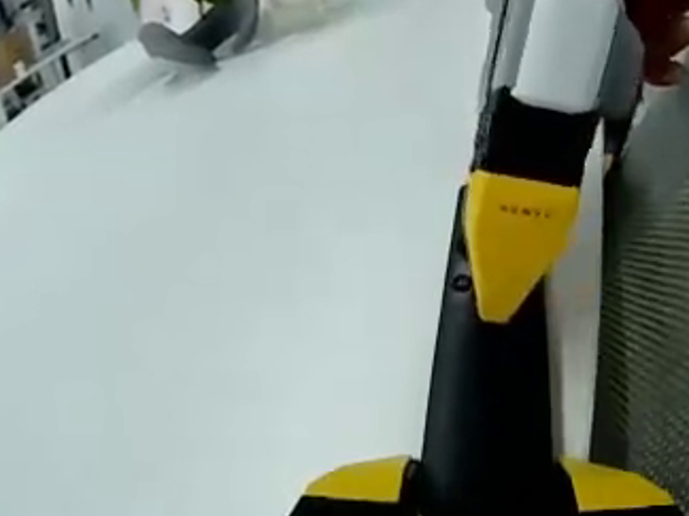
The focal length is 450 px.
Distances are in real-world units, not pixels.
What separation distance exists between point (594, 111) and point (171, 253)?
22.3 cm

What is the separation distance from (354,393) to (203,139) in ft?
0.888

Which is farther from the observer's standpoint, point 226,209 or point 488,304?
point 226,209

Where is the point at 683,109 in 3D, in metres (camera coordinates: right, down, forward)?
(0.144, -0.067, 0.148)

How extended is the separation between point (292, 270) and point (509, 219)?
0.404 feet

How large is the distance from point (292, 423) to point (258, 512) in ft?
0.115

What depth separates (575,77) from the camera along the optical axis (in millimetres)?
85

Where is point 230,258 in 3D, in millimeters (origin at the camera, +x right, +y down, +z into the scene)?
(-59, 0, 228)

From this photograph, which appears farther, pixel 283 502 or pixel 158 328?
pixel 158 328

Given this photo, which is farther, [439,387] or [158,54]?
[158,54]

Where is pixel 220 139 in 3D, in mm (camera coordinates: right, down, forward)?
(-104, -90, 342)

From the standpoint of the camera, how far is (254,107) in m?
0.375

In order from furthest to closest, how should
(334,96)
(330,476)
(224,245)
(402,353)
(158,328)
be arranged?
(334,96)
(224,245)
(158,328)
(402,353)
(330,476)

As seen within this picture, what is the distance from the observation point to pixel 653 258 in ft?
0.487

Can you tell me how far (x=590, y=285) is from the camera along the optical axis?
0.514 ft

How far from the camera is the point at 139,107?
0.474 m

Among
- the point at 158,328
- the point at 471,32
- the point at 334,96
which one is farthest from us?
the point at 471,32

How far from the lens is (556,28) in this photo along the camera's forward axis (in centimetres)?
8.2

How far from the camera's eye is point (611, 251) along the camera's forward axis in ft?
0.593

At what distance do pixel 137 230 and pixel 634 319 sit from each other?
282mm

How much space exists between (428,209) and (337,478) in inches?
5.92

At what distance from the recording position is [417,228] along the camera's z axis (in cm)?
21.1

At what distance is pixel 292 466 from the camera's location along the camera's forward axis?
139mm
